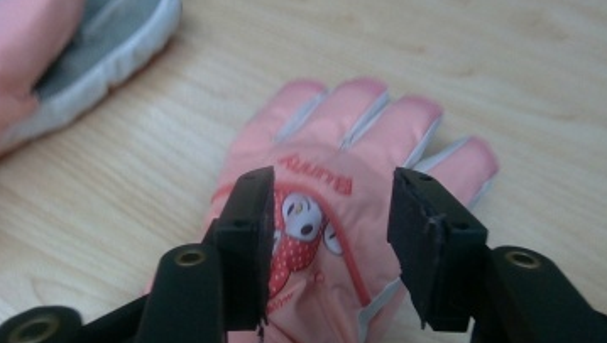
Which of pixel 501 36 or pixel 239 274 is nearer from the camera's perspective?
pixel 239 274

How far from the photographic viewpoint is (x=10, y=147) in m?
0.184

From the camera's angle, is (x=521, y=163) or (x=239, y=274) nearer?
(x=239, y=274)

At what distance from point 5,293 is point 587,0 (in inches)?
15.68

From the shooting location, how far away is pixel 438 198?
0.278 feet

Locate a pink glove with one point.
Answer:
(337, 225)

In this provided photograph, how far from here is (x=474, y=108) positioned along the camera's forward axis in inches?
8.77

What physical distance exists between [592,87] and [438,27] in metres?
0.103

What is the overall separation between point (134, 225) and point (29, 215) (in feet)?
0.169

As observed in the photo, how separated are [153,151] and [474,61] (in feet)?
0.668

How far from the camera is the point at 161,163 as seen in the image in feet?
0.630

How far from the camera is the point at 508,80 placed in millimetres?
234

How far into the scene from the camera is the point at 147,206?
7.16 inches

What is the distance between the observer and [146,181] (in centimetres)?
18.7

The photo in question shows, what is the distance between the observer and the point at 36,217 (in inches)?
6.90

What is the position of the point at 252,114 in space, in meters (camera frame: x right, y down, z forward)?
(-0.029, -0.032, 0.209)

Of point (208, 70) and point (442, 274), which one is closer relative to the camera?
point (442, 274)

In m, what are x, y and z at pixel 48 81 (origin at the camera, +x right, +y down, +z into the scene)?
(-0.126, -0.044, 0.179)
